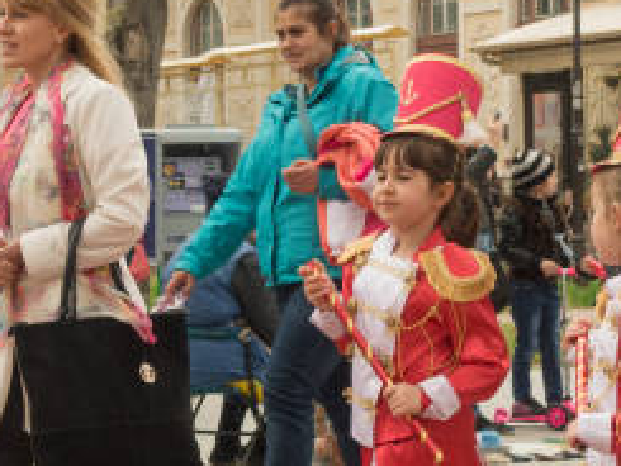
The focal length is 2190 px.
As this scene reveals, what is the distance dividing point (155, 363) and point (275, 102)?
2.25 metres

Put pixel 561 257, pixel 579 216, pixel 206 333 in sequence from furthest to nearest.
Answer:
pixel 579 216
pixel 561 257
pixel 206 333

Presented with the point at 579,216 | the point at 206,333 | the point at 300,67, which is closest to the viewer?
the point at 300,67

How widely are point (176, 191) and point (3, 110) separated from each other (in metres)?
18.9

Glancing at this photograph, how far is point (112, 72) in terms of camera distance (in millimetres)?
6082

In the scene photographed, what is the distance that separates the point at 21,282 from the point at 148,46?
20.2m

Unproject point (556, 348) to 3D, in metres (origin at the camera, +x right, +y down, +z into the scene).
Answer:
(1.52, 0.72, 13.54)

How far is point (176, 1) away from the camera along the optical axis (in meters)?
52.7

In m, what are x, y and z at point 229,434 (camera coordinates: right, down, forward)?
(-0.40, 0.98, 10.65)

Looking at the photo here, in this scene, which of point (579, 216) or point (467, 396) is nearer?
point (467, 396)

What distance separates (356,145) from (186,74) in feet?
129

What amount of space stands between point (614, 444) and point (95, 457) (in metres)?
1.52

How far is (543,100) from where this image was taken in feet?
129

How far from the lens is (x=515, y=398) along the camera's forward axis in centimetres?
1351

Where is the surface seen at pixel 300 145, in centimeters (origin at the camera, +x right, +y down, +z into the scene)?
(-4, -31, 773)

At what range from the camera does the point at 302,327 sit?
7.52 metres

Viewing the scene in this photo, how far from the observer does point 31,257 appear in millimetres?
5748

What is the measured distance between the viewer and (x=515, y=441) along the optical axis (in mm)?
12212

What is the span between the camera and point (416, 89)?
5783 mm

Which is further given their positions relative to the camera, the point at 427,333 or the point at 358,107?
the point at 358,107

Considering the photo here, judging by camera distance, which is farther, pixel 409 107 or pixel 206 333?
pixel 206 333

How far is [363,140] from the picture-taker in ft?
24.0

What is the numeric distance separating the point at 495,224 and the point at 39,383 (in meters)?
9.93
